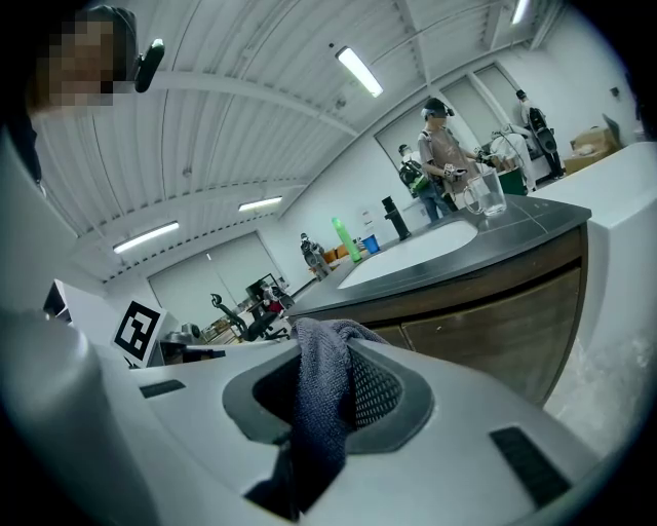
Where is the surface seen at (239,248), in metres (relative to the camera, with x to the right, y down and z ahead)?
(-2.743, -0.442, 4.361)

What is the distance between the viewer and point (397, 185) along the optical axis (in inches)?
121.19

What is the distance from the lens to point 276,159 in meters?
2.682

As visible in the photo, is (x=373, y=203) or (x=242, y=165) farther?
(x=373, y=203)

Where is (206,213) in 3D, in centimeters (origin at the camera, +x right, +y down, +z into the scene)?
(-271.6, -109.4, 283.9)

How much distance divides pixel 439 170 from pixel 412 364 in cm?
165.9

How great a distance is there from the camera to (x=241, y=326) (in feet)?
6.521

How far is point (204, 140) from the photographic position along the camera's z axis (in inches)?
53.68

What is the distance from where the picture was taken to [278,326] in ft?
8.579

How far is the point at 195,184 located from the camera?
1930 mm

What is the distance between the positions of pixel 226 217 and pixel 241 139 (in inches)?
92.71

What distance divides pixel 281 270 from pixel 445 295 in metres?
5.635

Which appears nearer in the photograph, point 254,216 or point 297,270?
point 254,216

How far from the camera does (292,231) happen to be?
5049 millimetres

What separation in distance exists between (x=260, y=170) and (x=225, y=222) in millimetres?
1947

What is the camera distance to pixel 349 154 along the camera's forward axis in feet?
10.895

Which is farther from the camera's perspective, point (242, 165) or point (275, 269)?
point (275, 269)

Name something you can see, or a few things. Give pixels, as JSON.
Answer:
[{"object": "cloth", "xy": [321, 411]}]
